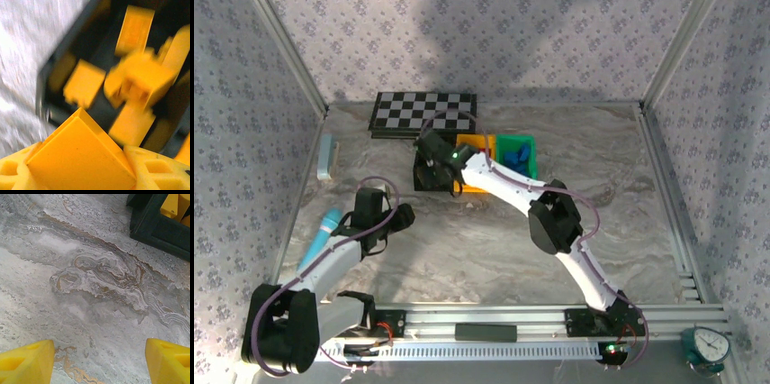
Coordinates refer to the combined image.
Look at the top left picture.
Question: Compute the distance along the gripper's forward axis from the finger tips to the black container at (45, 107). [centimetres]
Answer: Approximately 6.4 centimetres

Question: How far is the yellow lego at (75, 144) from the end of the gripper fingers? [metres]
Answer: Approximately 0.032 metres

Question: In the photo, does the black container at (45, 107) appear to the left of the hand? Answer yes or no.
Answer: Yes

